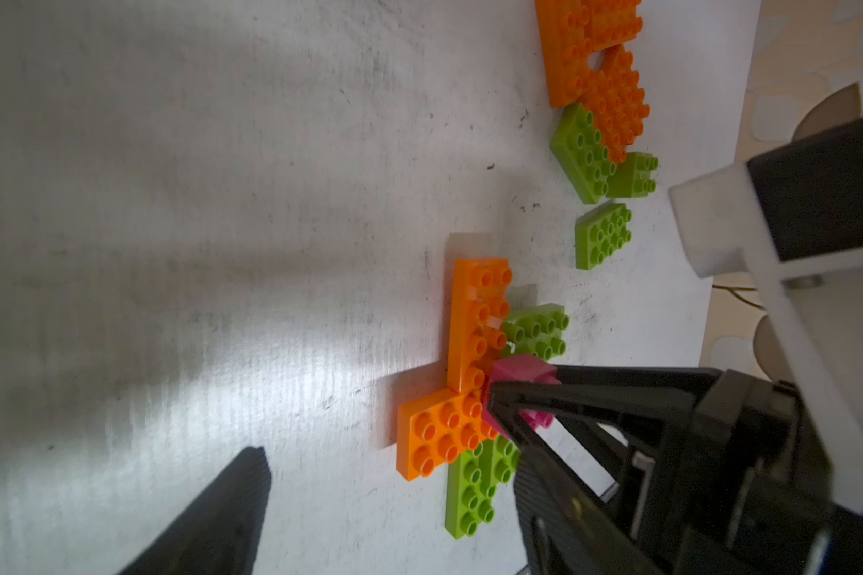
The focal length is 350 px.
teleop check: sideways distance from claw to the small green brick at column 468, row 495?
About 44 millimeters to the right.
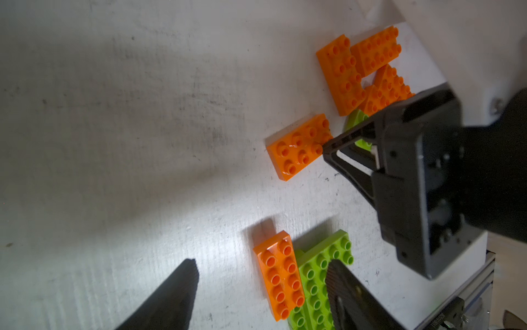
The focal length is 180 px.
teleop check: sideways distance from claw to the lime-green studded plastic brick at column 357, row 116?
About 98 millimeters to the right.
